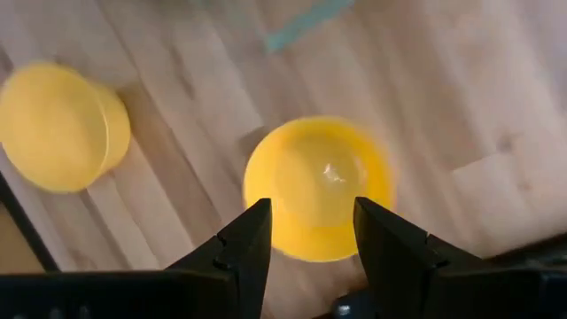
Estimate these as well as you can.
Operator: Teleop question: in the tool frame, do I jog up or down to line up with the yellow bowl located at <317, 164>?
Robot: Down.
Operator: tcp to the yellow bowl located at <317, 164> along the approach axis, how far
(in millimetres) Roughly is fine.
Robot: Approximately 155 millimeters.
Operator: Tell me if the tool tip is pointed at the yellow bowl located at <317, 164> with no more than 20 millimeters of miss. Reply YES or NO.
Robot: NO.
